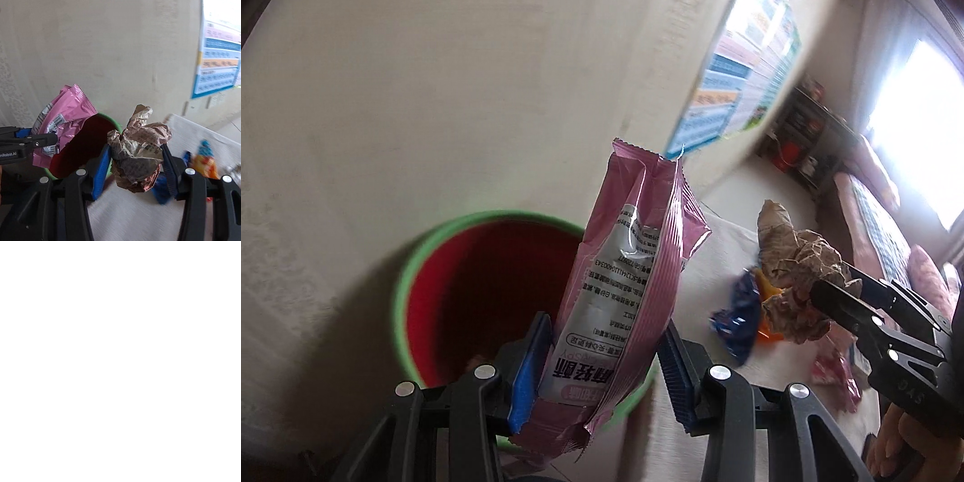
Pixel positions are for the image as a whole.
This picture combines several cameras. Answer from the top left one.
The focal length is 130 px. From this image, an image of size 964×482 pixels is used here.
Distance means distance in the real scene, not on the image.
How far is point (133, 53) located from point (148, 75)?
94 mm

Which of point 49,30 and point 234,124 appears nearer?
point 49,30

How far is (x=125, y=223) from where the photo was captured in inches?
7.58

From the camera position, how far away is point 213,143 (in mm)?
284

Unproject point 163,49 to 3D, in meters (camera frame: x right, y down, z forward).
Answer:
(0.128, -0.221, 0.341)

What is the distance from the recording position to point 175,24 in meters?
0.29

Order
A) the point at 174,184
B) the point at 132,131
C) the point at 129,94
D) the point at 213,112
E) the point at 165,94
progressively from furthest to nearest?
1. the point at 213,112
2. the point at 165,94
3. the point at 129,94
4. the point at 132,131
5. the point at 174,184

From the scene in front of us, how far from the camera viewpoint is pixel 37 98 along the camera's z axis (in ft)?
1.12

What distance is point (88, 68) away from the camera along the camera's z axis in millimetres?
333

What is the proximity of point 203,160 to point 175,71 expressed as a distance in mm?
324

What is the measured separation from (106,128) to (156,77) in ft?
0.76

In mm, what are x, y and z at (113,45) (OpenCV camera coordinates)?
(-23, -198, 307)

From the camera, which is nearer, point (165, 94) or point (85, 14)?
point (85, 14)

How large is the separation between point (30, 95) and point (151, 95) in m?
0.41

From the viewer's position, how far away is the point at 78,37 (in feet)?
0.88

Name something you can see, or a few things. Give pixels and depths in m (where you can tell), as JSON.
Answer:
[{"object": "white cloth", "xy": [136, 224], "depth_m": 0.188}, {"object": "crumpled paper ball", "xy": [138, 148]}, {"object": "bin", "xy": [85, 142], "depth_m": 0.482}]

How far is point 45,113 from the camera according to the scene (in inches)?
7.00

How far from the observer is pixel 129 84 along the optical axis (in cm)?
40.0
